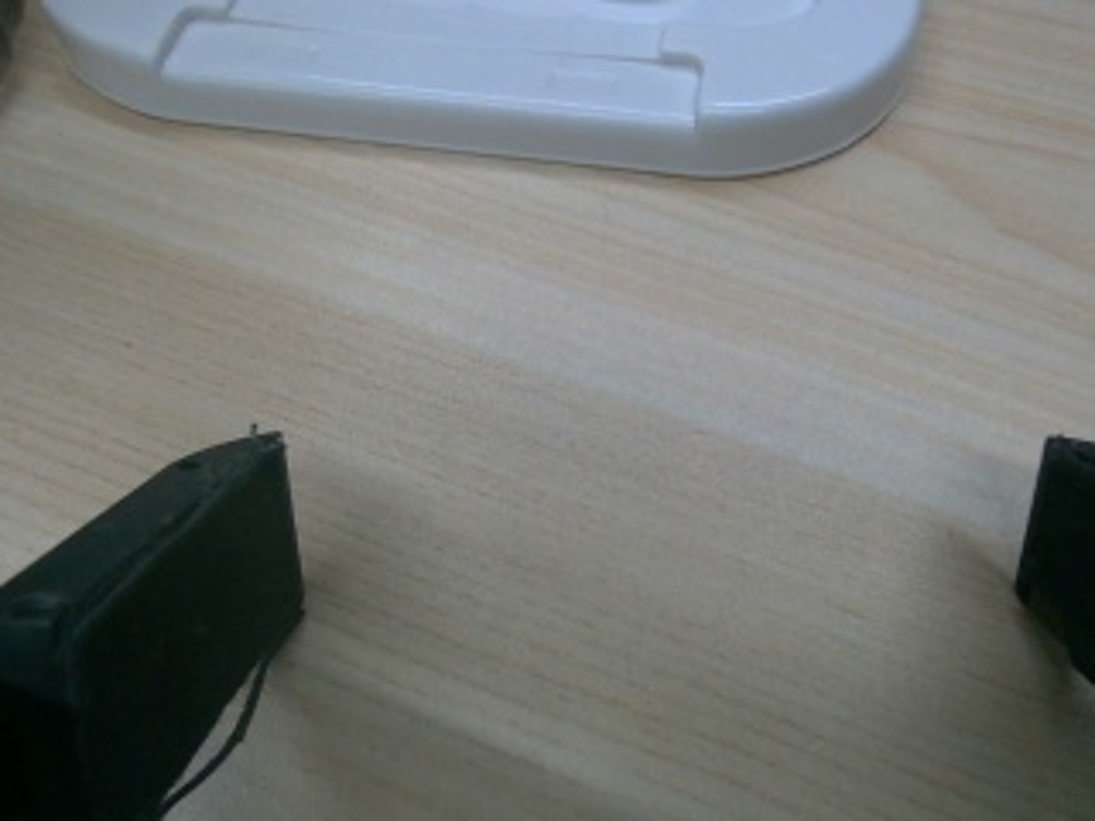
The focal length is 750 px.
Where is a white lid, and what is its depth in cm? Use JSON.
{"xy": [679, 87], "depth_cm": 12.5}
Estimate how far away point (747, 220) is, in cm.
12.6
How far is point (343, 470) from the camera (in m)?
0.106
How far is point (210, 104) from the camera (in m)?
0.132
